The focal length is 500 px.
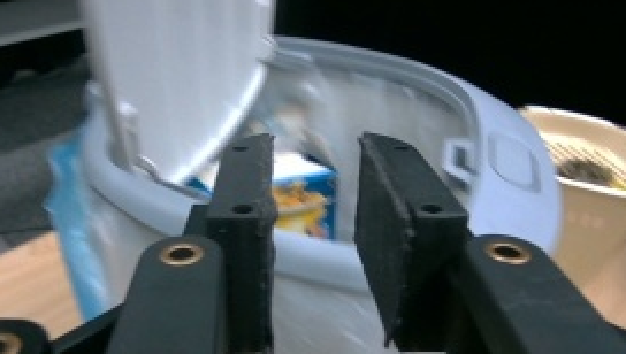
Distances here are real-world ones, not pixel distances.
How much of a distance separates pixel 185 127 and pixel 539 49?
1137mm

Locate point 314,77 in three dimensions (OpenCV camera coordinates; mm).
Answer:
(0, -63, 318)

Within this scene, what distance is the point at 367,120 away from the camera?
0.32 m

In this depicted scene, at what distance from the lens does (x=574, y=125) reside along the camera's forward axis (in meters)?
0.54

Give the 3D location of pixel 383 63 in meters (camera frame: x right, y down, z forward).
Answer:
(0.042, -0.069, 0.308)

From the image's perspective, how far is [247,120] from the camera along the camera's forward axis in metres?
0.32

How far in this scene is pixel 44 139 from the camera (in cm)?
175.2

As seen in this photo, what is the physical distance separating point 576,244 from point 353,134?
27.5 cm

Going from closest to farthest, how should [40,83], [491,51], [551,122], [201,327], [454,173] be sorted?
1. [201,327]
2. [454,173]
3. [551,122]
4. [491,51]
5. [40,83]

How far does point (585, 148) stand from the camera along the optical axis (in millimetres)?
534

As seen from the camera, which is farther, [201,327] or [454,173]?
[454,173]

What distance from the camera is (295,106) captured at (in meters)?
0.33

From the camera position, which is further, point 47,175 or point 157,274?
point 47,175

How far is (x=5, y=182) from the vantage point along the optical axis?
1531mm

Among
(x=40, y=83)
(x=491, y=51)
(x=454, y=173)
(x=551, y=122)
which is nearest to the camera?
(x=454, y=173)

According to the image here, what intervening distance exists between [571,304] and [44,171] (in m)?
1.79

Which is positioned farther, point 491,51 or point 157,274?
point 491,51

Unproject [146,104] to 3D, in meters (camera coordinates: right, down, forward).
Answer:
(-0.065, -0.028, 0.191)

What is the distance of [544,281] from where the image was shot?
0.230 feet

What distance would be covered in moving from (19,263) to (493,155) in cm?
43.5

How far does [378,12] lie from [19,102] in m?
1.45

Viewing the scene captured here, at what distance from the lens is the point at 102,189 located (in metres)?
0.18

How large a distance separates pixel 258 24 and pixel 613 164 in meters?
0.41
